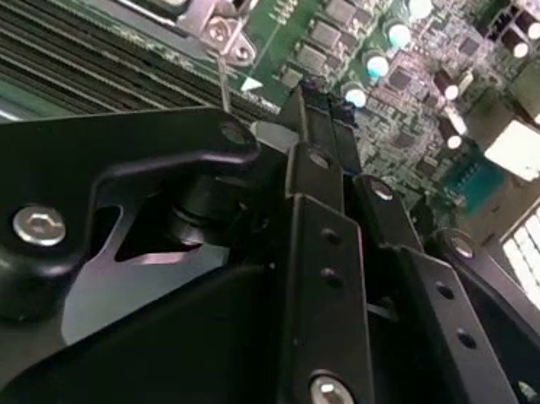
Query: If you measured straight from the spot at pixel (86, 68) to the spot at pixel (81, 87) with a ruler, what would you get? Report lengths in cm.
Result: 0.8
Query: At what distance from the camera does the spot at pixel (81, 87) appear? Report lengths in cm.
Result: 22.0
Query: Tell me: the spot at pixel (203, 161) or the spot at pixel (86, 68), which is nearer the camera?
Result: spot at pixel (203, 161)
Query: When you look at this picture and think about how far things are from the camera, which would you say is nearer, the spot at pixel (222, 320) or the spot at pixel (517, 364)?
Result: spot at pixel (222, 320)
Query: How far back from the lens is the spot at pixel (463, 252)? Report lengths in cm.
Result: 11.7
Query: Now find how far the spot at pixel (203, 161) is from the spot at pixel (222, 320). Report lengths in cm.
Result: 3.4
